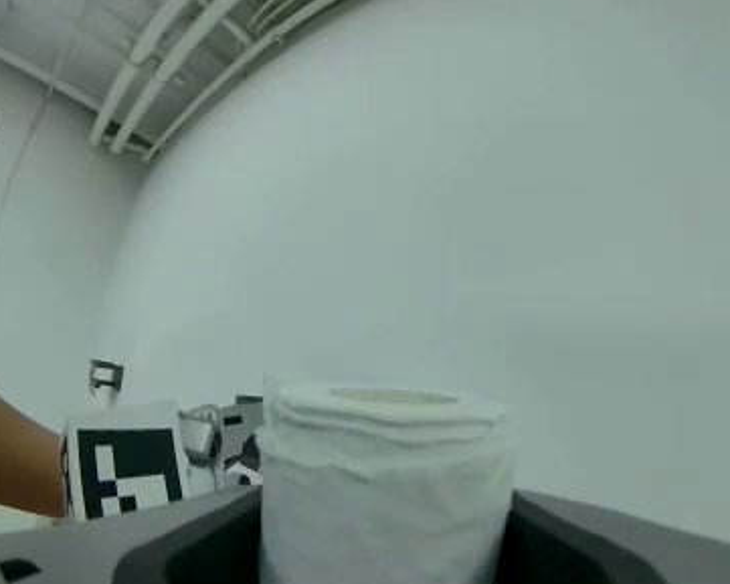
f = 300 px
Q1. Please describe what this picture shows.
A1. A wide-angle view shows a white roll held between dark gripper fingers, with a black-and-white square marker and part of an arm at the left, a plain pale wall behind, and pipes along the ceiling.

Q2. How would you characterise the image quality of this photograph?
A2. Somewhat soft, with a cool greenish tint and wide-angle distortion.

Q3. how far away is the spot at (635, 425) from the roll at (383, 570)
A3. 0.300 m

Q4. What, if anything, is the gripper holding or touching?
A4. The gripper is holding a white, cylindrical roll that resembles a roll of paper.

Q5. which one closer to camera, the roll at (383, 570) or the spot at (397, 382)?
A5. the roll at (383, 570)

